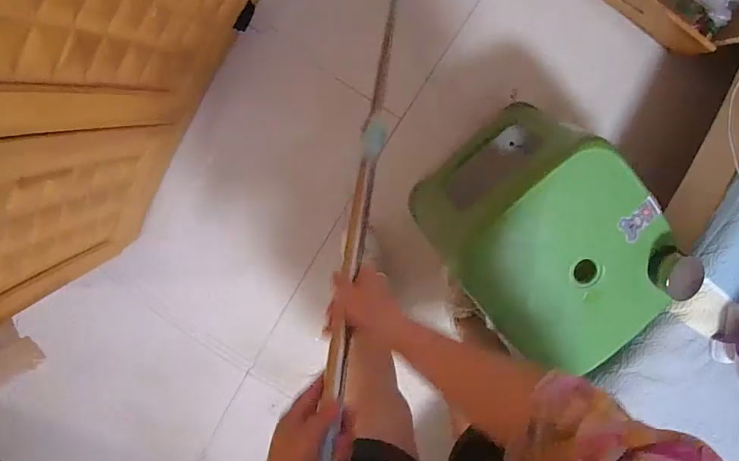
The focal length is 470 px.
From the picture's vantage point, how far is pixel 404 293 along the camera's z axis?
3.421 feet

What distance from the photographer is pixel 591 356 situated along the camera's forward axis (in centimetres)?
66.0

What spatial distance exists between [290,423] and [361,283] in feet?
0.55

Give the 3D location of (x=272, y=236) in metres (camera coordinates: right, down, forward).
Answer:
(-0.235, 0.017, 1.112)

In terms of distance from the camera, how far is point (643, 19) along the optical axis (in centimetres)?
80.9

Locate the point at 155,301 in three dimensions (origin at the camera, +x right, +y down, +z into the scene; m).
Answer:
(-0.583, 0.200, 1.165)

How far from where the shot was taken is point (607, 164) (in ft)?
1.90

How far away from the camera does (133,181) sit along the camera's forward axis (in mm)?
991

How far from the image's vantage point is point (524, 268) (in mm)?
631

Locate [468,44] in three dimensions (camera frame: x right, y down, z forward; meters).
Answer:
(0.223, -0.428, 0.995)

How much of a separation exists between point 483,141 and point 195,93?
64.0cm

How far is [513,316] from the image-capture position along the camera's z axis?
2.152ft

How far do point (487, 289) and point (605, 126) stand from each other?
0.62 m

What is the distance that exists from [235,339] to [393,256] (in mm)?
500

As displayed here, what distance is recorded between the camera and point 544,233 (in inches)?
24.08

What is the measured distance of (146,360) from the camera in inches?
49.98

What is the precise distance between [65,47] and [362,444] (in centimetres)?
66.8
